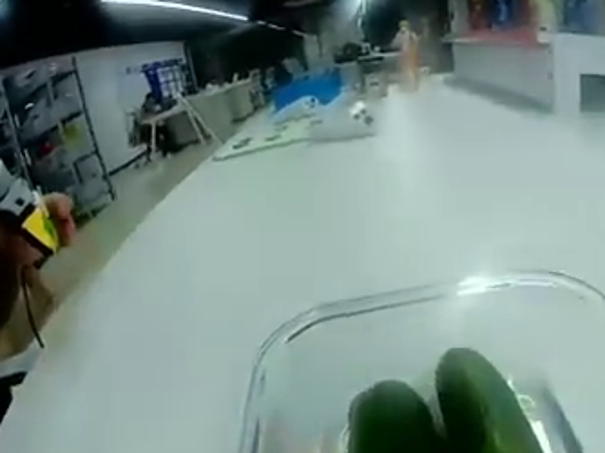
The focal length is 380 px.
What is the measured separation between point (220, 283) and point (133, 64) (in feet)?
23.611

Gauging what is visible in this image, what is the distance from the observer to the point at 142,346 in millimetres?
278

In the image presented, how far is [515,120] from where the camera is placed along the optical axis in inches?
24.31

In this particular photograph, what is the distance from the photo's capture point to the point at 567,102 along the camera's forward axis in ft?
1.945

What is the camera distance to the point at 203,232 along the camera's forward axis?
453mm

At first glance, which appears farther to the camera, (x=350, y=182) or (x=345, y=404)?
(x=350, y=182)

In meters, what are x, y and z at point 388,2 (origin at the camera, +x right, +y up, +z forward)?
(1.190, 3.813, 5.515)

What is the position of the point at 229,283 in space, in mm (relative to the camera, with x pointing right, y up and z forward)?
(-65, -48, 328)

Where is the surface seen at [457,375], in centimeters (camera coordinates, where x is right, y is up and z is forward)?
(5.3, -5.3, 11.8)

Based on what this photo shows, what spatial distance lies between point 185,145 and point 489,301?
255.81 inches

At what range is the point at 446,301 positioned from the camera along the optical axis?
231mm

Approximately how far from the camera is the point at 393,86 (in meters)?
1.178

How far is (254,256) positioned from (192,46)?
7640 millimetres

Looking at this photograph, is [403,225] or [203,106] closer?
[403,225]

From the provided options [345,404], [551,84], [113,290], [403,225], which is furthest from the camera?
[551,84]

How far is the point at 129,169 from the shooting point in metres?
6.221

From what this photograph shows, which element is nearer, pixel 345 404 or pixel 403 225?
pixel 345 404

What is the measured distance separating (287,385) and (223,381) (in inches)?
1.75

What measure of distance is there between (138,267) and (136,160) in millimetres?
6616

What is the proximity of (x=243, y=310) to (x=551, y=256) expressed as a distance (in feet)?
0.784

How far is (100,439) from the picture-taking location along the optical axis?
19.9 cm

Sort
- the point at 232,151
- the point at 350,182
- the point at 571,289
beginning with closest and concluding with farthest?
1. the point at 571,289
2. the point at 350,182
3. the point at 232,151

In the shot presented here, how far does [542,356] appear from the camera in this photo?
0.166m
